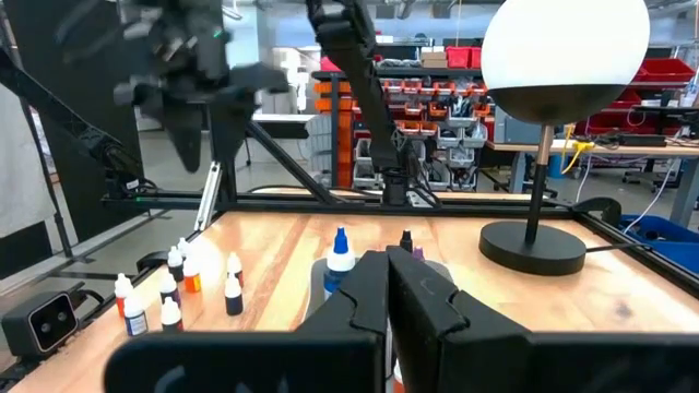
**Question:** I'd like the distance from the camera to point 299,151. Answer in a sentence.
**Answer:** I'd say 4.43 metres.

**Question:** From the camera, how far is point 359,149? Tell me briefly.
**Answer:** 2.35 metres.

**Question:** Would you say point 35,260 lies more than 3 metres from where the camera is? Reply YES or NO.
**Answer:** NO

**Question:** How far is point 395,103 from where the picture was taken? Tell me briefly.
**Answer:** Estimated at 2.21 metres.

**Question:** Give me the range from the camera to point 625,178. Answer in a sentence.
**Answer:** Its depth is about 3.87 metres.

